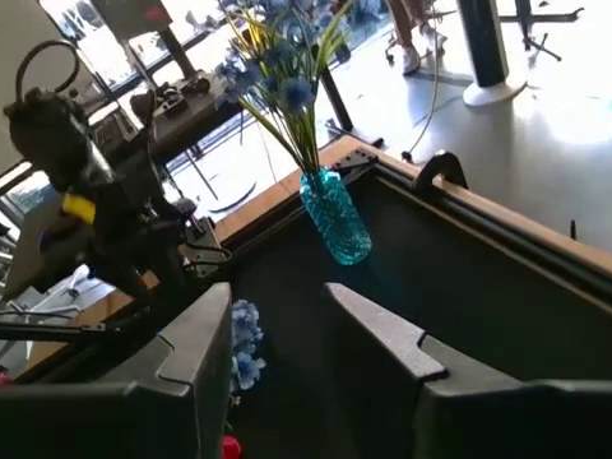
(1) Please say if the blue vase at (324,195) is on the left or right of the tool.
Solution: right
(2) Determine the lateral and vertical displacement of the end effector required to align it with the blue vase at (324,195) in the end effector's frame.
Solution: right: 3.3 inches, down: 3.3 inches
